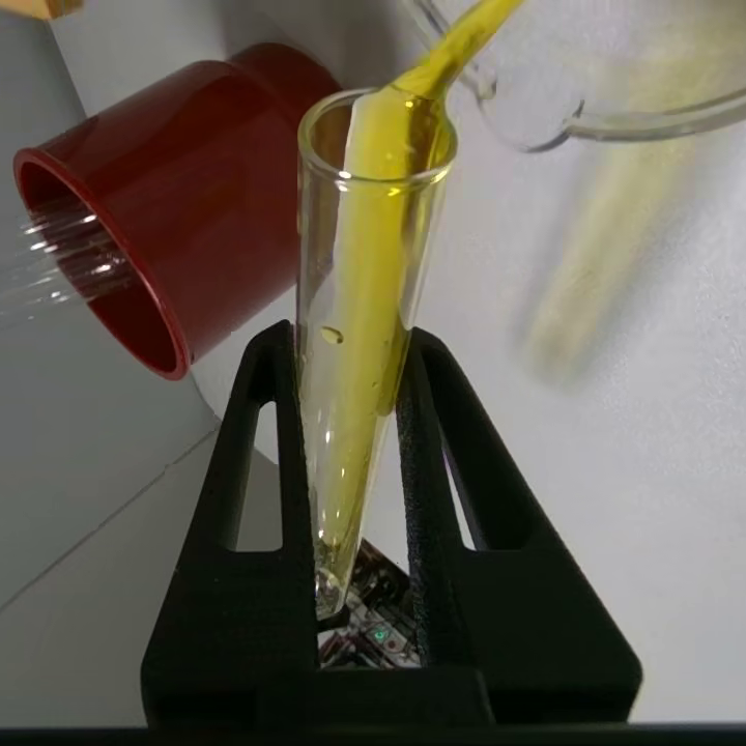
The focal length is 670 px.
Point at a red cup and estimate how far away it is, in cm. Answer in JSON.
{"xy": [175, 164], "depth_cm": 18.3}
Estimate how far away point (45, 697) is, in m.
0.62
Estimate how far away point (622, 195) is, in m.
0.16
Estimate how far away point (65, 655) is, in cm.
61.4
